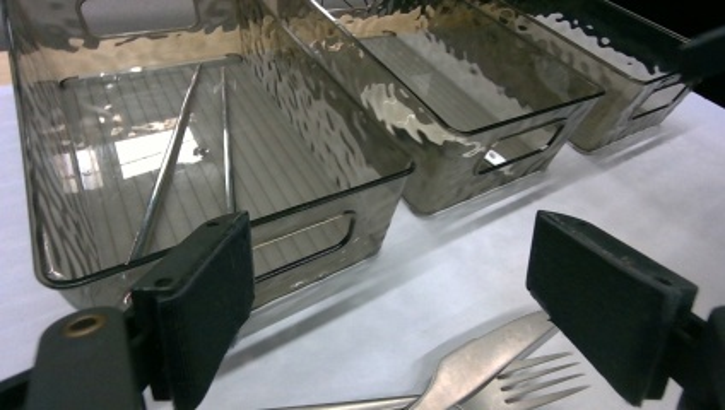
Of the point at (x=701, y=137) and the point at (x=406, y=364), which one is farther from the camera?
point at (x=701, y=137)

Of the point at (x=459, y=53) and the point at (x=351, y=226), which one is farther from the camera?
point at (x=459, y=53)

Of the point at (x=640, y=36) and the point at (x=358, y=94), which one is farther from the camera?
point at (x=640, y=36)

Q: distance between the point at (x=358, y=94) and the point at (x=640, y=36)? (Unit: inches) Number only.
13.7

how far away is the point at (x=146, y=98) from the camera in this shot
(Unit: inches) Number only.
11.8

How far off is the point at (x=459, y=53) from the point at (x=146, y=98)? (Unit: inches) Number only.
11.5

